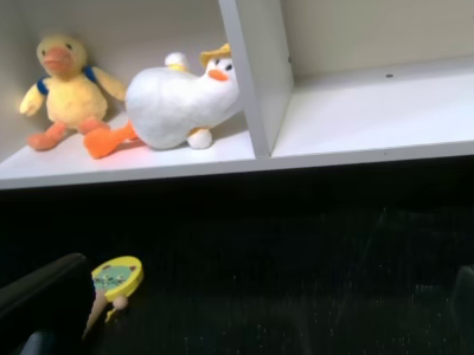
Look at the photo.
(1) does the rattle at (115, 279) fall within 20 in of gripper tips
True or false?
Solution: True.
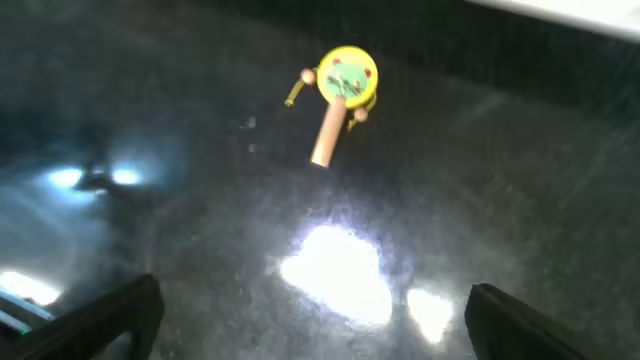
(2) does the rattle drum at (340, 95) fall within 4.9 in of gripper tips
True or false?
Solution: False.
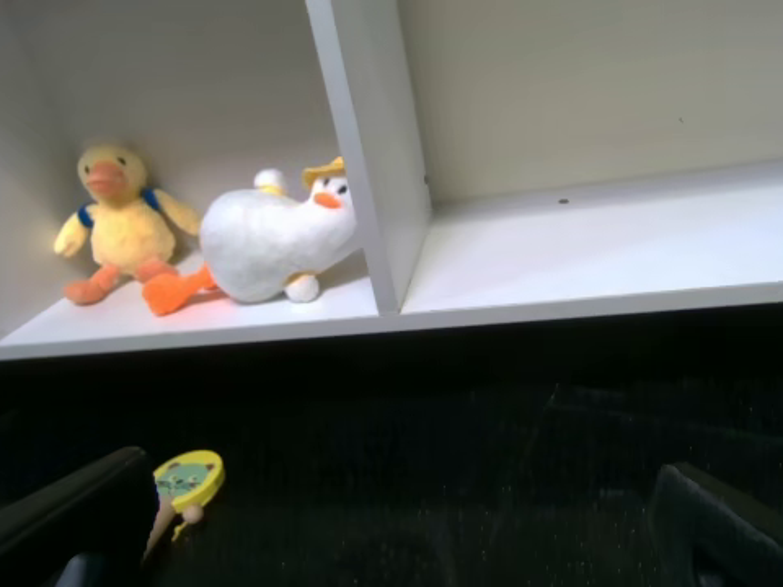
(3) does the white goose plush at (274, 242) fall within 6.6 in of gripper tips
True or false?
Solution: False.
